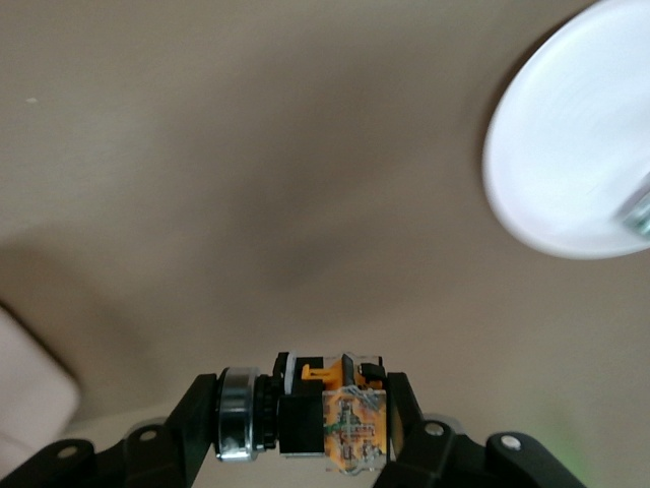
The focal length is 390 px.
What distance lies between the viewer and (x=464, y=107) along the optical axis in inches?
11.23

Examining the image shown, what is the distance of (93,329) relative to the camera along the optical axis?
1.451ft

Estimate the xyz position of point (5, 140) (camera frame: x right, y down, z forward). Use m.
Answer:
(-0.274, -0.089, 0.331)

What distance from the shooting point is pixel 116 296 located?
1.352 feet

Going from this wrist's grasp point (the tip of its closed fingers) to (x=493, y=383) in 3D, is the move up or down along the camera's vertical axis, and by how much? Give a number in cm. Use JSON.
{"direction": "down", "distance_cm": 9.1}

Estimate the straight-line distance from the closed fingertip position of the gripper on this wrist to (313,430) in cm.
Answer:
2.5

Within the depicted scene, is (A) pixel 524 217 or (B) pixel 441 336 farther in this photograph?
(B) pixel 441 336

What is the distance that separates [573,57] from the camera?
256 mm

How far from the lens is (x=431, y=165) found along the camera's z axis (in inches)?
12.18

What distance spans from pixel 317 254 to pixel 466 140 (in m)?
0.158

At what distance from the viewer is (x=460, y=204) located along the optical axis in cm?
32.4

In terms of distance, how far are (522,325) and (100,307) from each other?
0.439 meters

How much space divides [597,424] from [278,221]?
432mm

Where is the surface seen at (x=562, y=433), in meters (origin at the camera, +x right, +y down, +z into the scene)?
(0.278, 0.223, 0.461)

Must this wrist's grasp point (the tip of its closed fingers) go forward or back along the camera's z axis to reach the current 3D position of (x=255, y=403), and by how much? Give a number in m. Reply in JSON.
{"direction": "back", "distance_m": 0.021}

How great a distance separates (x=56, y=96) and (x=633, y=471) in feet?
2.416

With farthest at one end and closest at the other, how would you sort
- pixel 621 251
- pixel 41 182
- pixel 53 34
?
pixel 41 182
pixel 621 251
pixel 53 34

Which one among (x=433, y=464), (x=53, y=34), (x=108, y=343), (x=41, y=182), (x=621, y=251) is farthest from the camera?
(x=108, y=343)

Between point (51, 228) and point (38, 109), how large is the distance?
0.116 meters

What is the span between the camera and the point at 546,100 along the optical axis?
271 mm

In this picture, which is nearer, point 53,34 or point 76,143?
point 53,34

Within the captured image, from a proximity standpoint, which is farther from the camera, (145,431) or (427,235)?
(427,235)

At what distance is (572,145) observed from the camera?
0.286m

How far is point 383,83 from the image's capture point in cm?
28.2

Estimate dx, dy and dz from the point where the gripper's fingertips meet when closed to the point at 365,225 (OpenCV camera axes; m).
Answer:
(0.044, -0.077, 0.178)

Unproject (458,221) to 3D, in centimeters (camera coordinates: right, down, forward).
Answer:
(11.1, -2.1, 33.2)

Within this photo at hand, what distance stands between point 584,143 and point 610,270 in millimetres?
128
